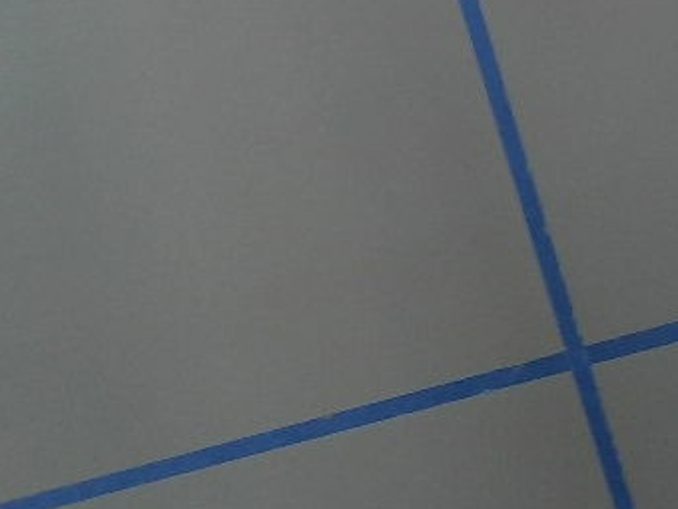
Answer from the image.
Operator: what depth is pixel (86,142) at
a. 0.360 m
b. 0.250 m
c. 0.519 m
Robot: c
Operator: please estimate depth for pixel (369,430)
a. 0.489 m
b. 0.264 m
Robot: a
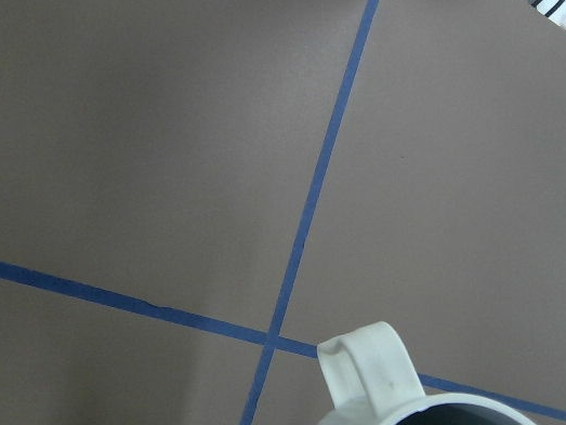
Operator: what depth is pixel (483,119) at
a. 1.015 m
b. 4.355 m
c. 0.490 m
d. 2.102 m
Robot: c
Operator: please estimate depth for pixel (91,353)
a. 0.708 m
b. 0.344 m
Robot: b
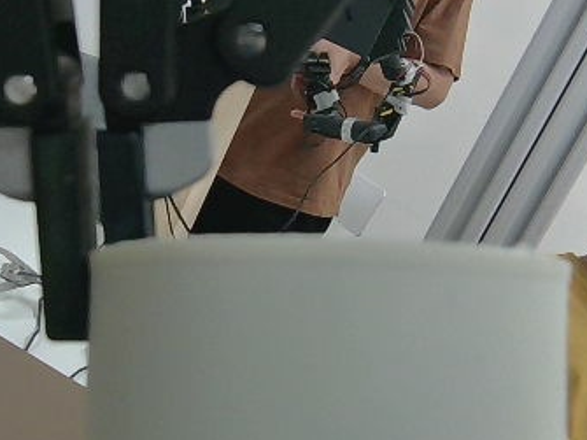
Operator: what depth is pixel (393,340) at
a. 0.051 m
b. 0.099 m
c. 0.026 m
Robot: b
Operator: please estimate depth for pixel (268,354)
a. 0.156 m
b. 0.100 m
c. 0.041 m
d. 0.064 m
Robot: b
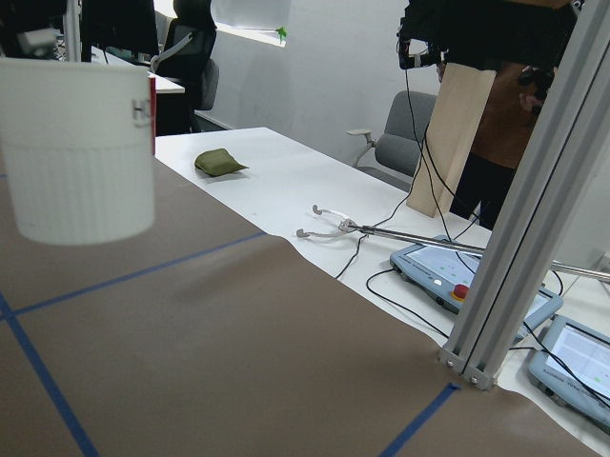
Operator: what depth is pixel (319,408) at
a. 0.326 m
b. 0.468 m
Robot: b
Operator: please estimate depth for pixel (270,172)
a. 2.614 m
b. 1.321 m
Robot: b
